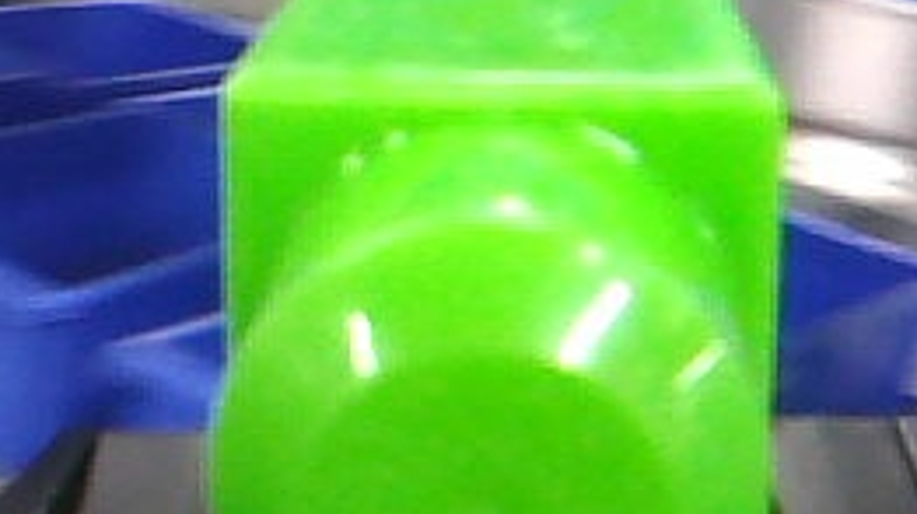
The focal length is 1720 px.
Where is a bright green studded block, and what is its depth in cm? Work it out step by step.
Position in the image: (498, 302)
Opposite edges: (211, 457), (770, 476)
Apparent size = sqrt((770 - 211)^2 + (476 - 457)^2) = 559 px
Actual size ≈ 3.1 cm
Distance from the camera = focal length * actual size / apparent size = 1720 * 3.1 / 559 = 9.5 cm
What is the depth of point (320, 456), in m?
0.092
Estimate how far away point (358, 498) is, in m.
0.092
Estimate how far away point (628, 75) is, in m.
0.102
